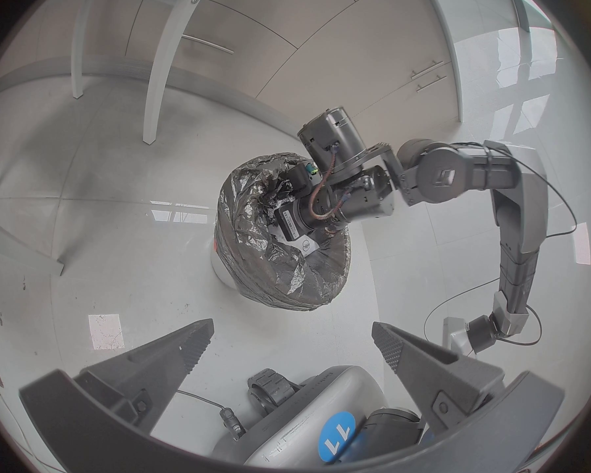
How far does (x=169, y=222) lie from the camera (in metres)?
0.333

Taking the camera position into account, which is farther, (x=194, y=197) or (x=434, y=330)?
(x=434, y=330)

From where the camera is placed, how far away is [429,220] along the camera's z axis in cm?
75.0

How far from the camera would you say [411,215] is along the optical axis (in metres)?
0.819

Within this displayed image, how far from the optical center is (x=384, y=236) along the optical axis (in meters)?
0.927

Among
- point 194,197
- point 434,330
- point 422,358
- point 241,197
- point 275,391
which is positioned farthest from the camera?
point 434,330

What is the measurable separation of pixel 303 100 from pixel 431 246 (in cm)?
88.7

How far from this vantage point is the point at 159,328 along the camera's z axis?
0.260 m

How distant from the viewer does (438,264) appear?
70.5 centimetres

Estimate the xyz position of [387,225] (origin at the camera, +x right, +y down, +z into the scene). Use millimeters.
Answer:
(532, -67, 916)

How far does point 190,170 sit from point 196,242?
201 millimetres

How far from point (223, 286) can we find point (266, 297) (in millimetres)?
215

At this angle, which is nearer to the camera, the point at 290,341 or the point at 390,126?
the point at 290,341

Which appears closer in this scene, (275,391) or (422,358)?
(422,358)

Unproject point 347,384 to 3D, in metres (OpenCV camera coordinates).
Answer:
(0.114, 0.318, 0.287)

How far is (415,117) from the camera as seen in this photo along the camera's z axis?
613 mm

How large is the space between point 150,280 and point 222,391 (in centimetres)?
30.5

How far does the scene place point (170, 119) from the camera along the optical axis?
1.219 ft

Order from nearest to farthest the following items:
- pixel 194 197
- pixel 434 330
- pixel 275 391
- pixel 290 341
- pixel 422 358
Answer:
pixel 422 358, pixel 275 391, pixel 194 197, pixel 290 341, pixel 434 330

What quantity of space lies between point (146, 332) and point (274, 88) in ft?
2.515

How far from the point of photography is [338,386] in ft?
0.892

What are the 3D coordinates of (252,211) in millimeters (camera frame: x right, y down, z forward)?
(-52, -30, 200)

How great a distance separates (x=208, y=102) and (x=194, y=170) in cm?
32.3
